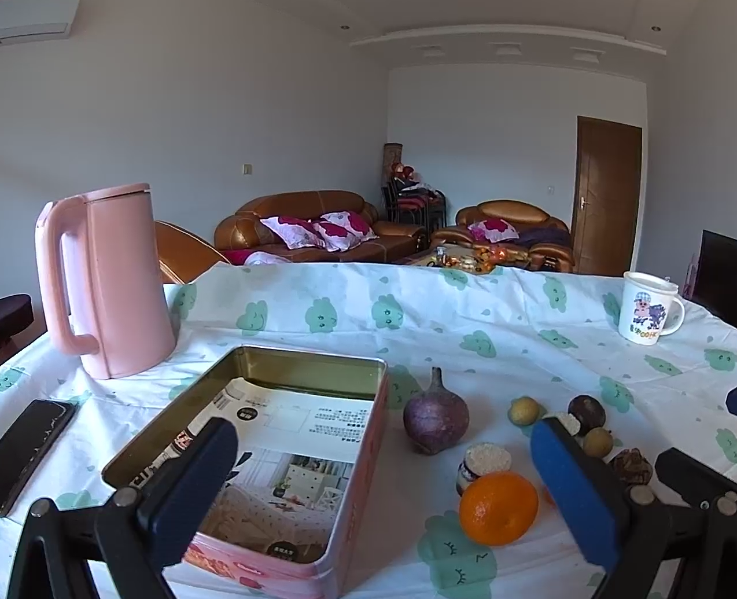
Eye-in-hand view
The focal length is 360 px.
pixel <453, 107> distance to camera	4.2 meters
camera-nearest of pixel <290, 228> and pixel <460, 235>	pixel <290, 228>
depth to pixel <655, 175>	2.9 meters
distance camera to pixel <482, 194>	4.3 meters
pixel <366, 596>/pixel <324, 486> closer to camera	pixel <366, 596>
